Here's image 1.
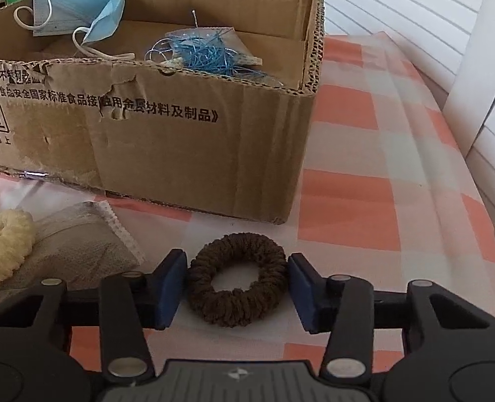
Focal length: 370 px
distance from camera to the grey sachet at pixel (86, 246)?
Approximately 145 millimetres.
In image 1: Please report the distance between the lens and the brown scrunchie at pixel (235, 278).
Roughly 153 millimetres from the viewpoint.
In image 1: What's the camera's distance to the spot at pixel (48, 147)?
The spot at pixel (48, 147) sits about 175 millimetres away.
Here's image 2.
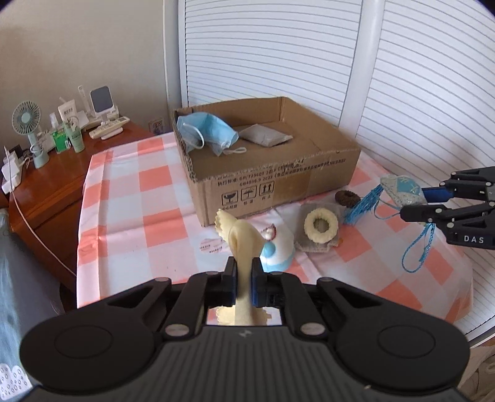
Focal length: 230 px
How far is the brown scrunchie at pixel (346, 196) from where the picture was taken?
Looks like 319 millimetres.
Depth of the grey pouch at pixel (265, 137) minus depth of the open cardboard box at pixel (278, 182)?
About 121 millimetres further away.
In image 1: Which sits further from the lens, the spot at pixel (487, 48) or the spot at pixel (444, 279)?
The more distant is the spot at pixel (487, 48).
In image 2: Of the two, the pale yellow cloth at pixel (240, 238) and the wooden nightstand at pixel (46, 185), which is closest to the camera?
the pale yellow cloth
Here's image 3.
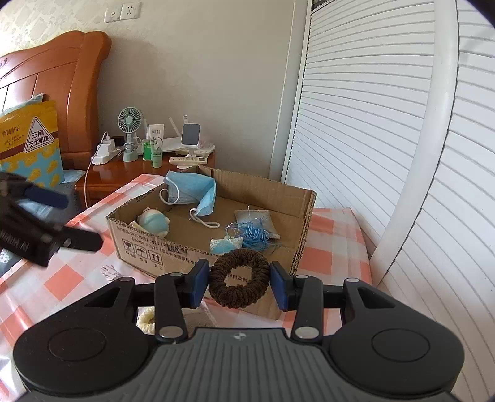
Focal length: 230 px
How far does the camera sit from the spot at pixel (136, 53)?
Depth: 769 millimetres.
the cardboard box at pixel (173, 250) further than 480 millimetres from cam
No.
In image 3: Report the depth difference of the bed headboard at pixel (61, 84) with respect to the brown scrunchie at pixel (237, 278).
About 406 millimetres further away.
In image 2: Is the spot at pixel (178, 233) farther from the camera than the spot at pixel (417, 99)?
No.
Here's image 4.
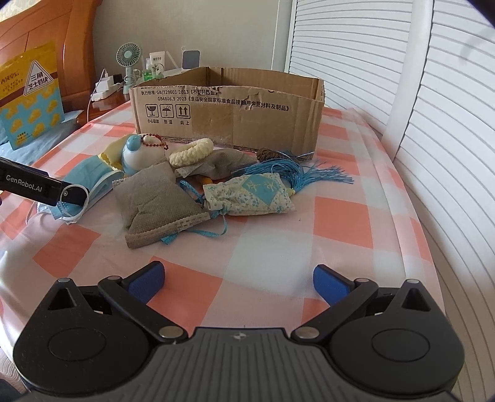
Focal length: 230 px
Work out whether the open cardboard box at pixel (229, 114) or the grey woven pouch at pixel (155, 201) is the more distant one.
The open cardboard box, it's more distant.
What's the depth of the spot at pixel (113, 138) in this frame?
319 millimetres from the camera.
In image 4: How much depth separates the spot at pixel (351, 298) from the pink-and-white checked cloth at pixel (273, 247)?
The pink-and-white checked cloth at pixel (273, 247) is farther by 100 millimetres.
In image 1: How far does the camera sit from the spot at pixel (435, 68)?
Close to 366 millimetres.
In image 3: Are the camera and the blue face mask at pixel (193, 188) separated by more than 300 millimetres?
Yes.
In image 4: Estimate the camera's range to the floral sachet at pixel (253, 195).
Looks like 187 millimetres.
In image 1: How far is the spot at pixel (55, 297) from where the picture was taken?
80 millimetres or so.
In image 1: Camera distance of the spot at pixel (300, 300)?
It's about 119 millimetres away.
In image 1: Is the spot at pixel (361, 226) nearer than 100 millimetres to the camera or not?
No.
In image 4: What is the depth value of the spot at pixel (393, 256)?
The depth is 164 millimetres.
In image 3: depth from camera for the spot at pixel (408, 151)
Looks like 324 millimetres.
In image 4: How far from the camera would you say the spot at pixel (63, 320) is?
Looks like 49 millimetres.
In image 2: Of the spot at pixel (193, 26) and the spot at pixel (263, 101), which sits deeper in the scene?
It's the spot at pixel (193, 26).
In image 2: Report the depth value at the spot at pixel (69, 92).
596 millimetres or so.
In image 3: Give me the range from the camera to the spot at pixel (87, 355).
About 38 millimetres from the camera.
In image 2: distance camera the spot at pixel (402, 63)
About 330 millimetres from the camera.
